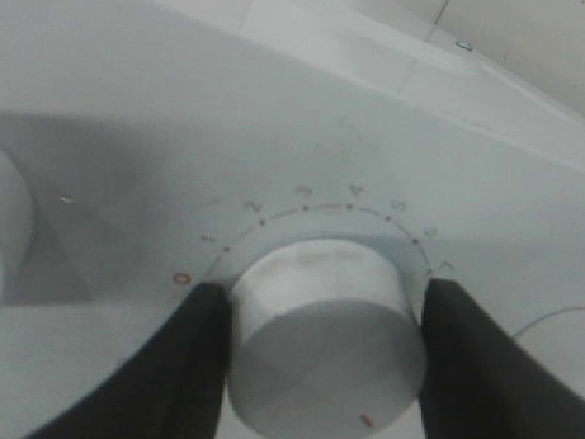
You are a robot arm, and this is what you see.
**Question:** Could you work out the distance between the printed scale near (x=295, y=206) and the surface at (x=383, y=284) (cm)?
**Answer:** About 2.1 cm

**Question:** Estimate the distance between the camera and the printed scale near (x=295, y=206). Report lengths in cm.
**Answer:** About 11.3 cm

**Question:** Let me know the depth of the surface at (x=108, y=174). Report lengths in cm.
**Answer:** About 10.6 cm

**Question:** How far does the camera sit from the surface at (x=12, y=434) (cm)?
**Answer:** About 13.3 cm

